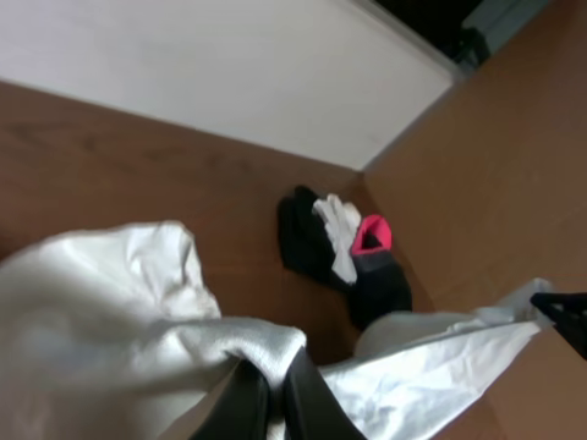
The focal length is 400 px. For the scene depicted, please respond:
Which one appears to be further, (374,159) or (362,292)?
(374,159)

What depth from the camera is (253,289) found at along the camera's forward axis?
2.181 feet

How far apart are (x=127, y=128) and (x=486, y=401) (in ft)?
3.130

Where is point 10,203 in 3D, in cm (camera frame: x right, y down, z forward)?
(-36.3, -2.1, 48.9)

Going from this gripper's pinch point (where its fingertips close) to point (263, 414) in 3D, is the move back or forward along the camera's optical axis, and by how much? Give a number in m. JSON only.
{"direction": "back", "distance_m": 0.030}

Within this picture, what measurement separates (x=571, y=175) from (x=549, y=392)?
45.4 centimetres

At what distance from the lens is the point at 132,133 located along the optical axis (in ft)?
2.314

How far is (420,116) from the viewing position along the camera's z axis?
110.7cm

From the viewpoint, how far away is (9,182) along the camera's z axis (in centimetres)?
50.5

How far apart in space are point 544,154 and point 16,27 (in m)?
0.997

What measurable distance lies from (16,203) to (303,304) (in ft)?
1.548

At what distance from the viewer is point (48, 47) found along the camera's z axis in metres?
0.581

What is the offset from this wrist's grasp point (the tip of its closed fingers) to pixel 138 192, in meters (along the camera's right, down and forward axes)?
(-0.246, -0.079, 0.539)

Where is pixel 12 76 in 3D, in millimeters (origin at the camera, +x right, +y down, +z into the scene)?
(-437, -224, 595)

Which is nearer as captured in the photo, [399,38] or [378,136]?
[399,38]

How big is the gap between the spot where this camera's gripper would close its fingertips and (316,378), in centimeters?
2.6

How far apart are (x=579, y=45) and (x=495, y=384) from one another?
0.751m

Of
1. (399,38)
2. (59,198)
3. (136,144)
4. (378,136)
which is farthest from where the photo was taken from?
(378,136)

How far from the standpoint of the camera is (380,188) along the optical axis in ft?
3.858

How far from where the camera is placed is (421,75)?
0.971m

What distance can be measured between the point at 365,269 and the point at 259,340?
733 millimetres

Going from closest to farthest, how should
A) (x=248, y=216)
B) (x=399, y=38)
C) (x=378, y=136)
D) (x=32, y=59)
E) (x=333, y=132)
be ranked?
1. (x=32, y=59)
2. (x=248, y=216)
3. (x=399, y=38)
4. (x=333, y=132)
5. (x=378, y=136)

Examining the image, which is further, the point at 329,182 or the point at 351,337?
the point at 329,182

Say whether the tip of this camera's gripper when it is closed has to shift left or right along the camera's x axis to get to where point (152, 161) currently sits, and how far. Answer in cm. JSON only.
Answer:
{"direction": "left", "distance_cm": 24.6}

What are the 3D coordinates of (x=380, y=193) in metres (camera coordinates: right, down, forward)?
(0.254, -0.077, 1.174)

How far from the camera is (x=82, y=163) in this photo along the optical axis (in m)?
0.598

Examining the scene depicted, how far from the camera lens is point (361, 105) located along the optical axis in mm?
980
